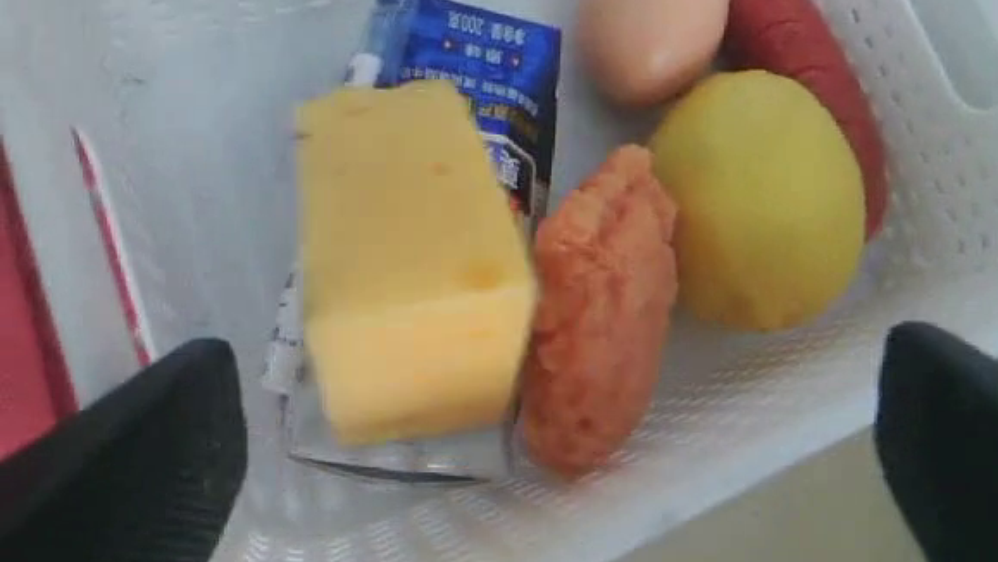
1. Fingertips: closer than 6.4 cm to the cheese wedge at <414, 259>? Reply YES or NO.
YES
